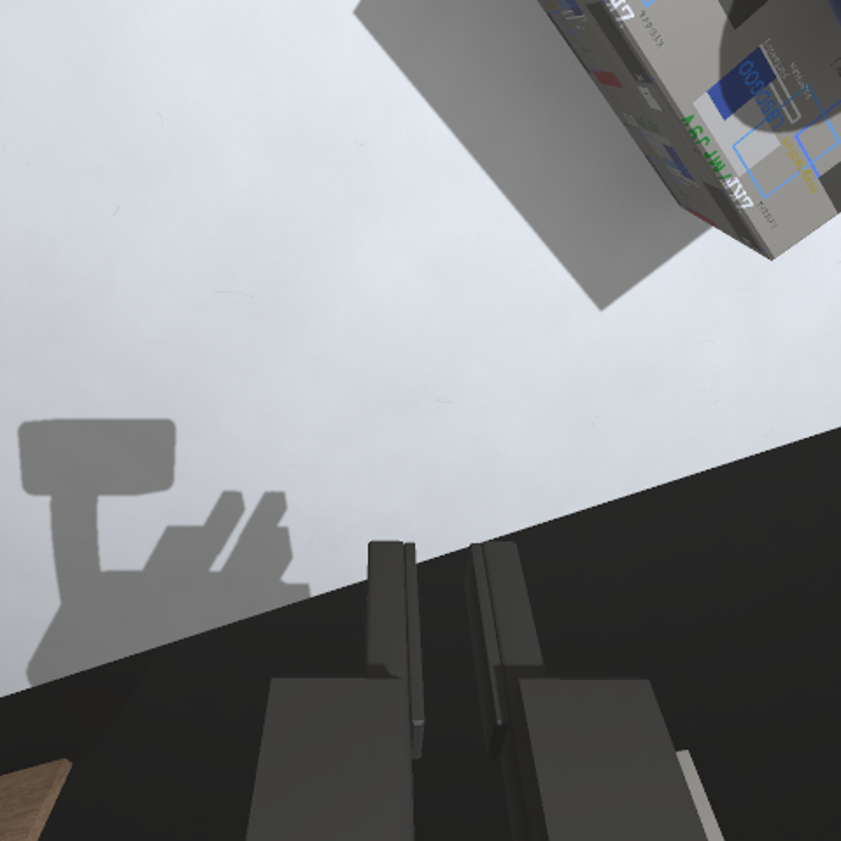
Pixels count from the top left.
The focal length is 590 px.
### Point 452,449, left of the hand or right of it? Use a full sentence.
In this image, point 452,449 sits on the gripper's right.

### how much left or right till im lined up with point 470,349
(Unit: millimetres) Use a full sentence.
To line the gripper up with point 470,349, it needs to move 25 millimeters right.

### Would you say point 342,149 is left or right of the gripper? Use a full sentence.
Point 342,149 lies to the gripper's left.

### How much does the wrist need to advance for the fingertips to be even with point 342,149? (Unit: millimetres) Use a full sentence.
For the fingertips to be even with point 342,149, the arm must advance 152 millimeters.

